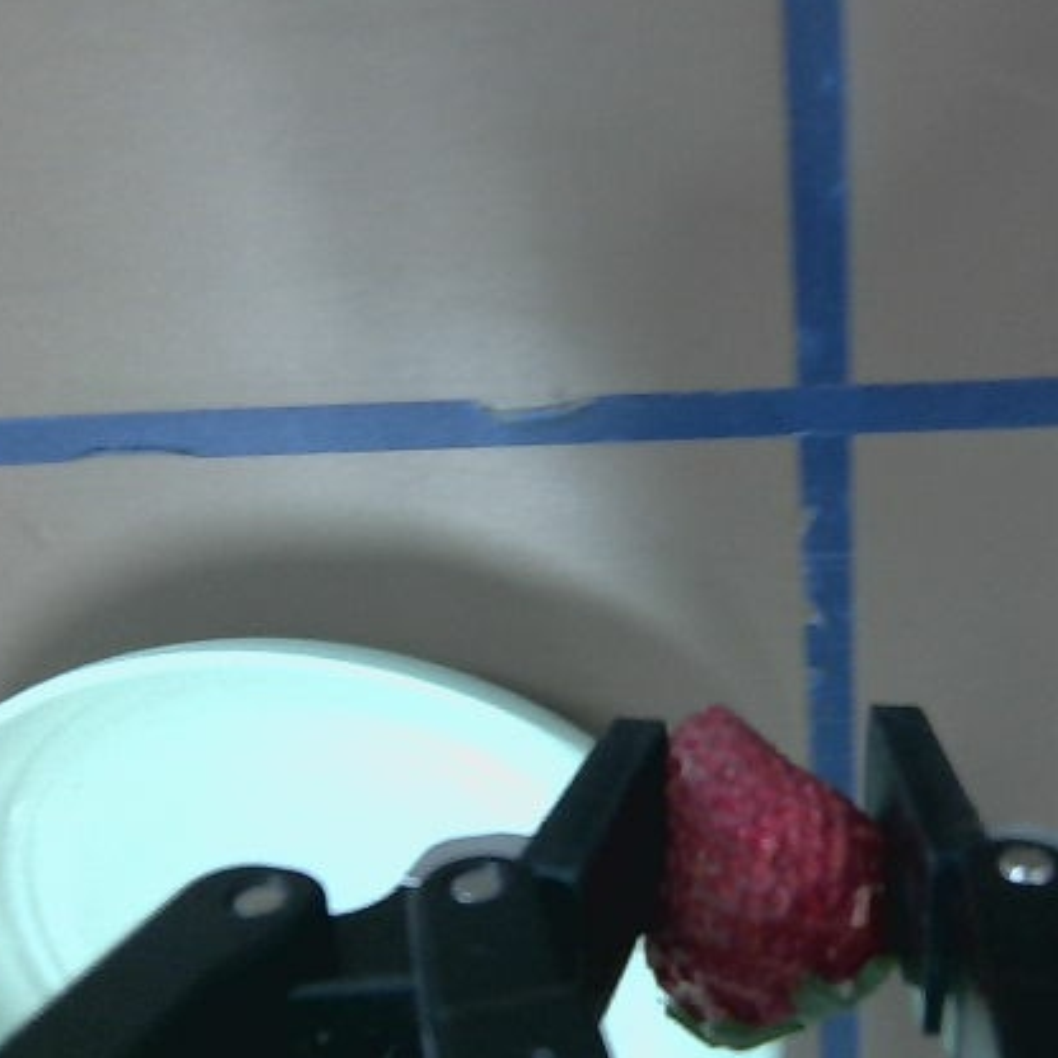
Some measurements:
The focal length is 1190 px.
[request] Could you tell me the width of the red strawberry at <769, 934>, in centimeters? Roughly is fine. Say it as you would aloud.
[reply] two centimetres
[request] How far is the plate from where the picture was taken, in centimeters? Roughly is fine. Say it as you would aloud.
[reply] twenty-five centimetres
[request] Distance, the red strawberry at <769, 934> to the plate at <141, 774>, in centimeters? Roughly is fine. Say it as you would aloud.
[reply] eighteen centimetres
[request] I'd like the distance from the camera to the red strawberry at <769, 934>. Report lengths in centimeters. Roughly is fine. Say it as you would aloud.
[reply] thirteen centimetres
